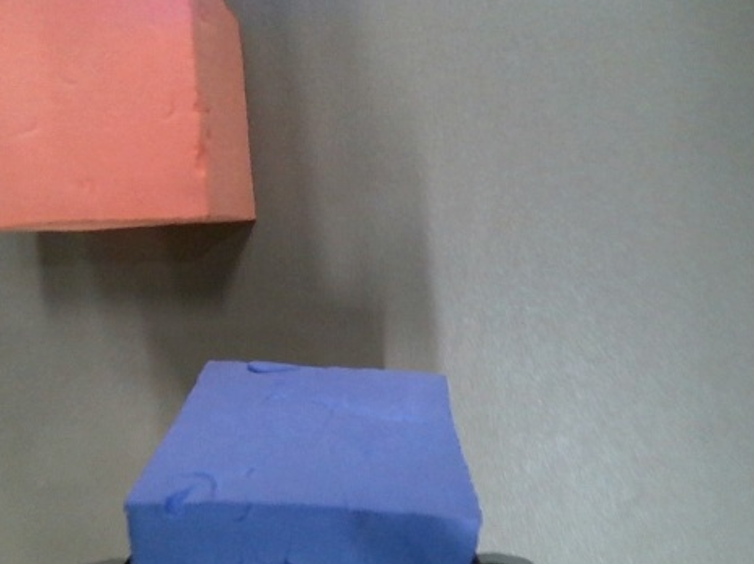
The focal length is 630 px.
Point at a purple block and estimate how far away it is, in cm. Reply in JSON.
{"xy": [305, 511], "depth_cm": 10.3}
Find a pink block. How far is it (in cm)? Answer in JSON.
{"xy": [96, 81], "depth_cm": 14.4}
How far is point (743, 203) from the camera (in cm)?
19.6
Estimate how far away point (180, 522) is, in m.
0.104
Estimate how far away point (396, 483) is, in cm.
11.0
